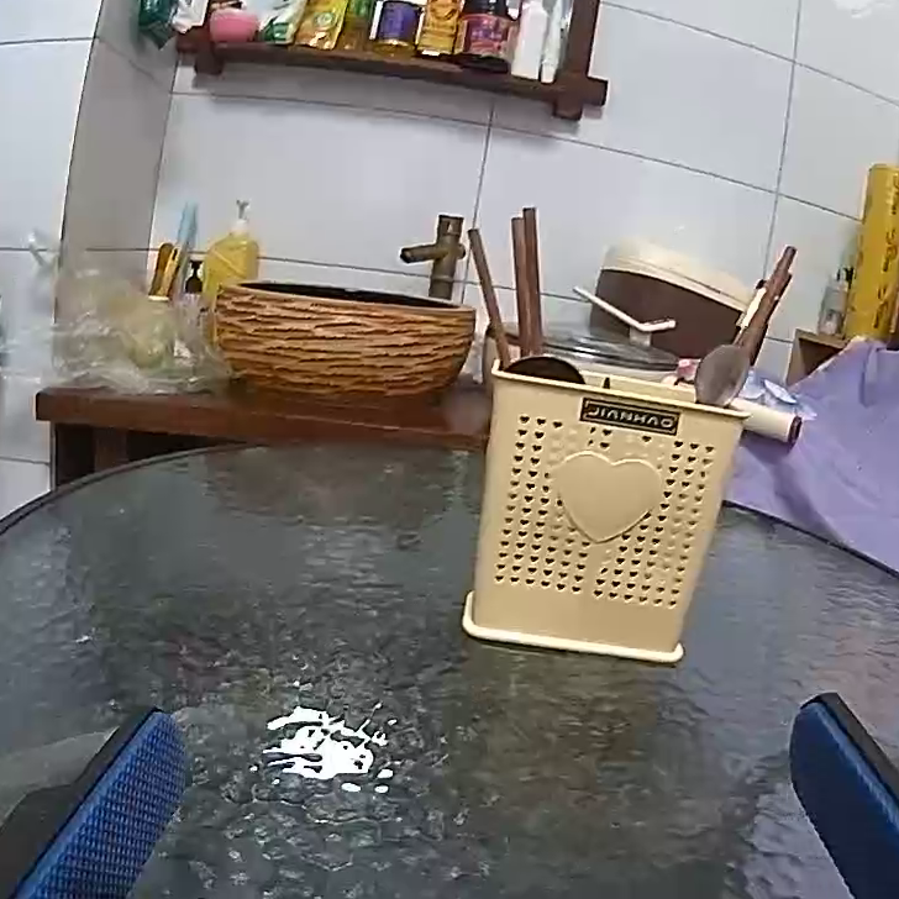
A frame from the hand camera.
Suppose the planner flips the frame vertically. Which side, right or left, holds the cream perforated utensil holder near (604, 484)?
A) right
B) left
A
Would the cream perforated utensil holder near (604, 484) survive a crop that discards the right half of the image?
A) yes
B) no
B
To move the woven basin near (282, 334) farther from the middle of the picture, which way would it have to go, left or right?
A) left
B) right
A
